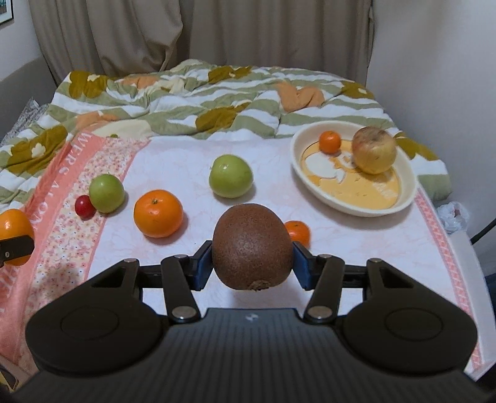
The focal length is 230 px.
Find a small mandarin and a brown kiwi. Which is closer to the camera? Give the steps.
Small mandarin: at (330, 142), depth ≈ 34.2 cm
Brown kiwi: at (253, 246), depth ≈ 11.8 cm
Depths: 11.8 < 34.2
Closer: brown kiwi
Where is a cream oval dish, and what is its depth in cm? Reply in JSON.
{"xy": [403, 198], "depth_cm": 27.4}
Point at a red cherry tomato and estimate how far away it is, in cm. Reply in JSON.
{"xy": [84, 206], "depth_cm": 26.7}
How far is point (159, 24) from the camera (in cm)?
95.8
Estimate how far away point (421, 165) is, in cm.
48.9
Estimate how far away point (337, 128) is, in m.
0.38
